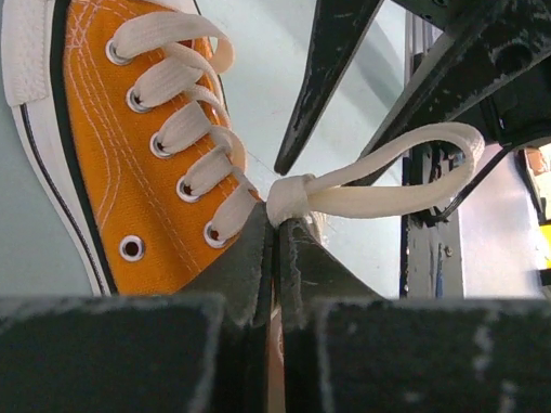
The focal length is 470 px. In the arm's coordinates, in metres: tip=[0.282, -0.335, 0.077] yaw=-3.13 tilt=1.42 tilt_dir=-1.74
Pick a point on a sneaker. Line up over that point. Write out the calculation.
Sneaker: pixel (105, 142)
Where the gripper would land: (278, 209)
Error right in the image ≈ -0.044 m
Error up in the image ≈ 0.019 m
Image right, in the arm's axes = (cos(yaw), sin(yaw)) = (cos(-3.13), sin(-3.13)) = (-1.000, -0.012)
Image up, in the arm's axes = (-sin(yaw), cos(yaw)) = (0.012, -1.000)
Move = error right × image right + error up × image up = -0.044 × (-1.000, -0.012) + 0.019 × (0.012, -1.000) = (0.044, -0.018) m
New position = tip + move = (0.282, -0.335) + (0.044, -0.018) = (0.326, -0.353) m
Distance to move = √(0.044² + (-0.018)²) = 0.048 m
Lined up before moving (within 0.02 m)? 0.048 ≥ 0.02, so no
